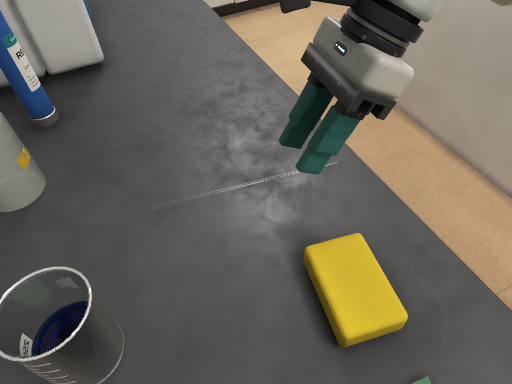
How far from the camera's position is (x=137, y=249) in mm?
428

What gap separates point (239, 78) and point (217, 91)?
0.05 metres

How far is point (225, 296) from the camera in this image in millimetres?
386

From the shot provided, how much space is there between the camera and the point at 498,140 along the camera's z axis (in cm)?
149.6

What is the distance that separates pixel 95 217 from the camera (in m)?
0.46

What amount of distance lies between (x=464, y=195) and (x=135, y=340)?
61.16 inches

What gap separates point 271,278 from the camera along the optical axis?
397 mm

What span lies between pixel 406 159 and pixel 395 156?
0.05m

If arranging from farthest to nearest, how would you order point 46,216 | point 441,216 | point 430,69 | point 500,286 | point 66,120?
1. point 430,69
2. point 441,216
3. point 500,286
4. point 66,120
5. point 46,216

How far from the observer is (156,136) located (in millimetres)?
557

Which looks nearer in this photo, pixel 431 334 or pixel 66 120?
pixel 431 334

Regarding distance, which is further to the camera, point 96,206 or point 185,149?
point 185,149

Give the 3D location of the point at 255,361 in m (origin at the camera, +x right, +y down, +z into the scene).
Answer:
(0.000, 0.154, 0.343)

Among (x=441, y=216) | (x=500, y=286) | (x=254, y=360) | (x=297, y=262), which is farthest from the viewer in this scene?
(x=441, y=216)

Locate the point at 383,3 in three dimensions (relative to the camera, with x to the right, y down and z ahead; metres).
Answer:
(0.101, -0.150, 0.299)

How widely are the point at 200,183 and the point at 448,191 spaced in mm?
1397

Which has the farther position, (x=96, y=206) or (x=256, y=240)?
(x=96, y=206)

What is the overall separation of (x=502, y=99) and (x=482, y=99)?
0.08m

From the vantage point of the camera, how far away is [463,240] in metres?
1.42

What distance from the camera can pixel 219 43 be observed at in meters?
0.73

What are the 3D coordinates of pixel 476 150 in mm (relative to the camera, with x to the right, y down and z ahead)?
(942, -177, 1608)

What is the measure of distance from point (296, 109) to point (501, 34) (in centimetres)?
133.8

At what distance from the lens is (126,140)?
55.4 cm
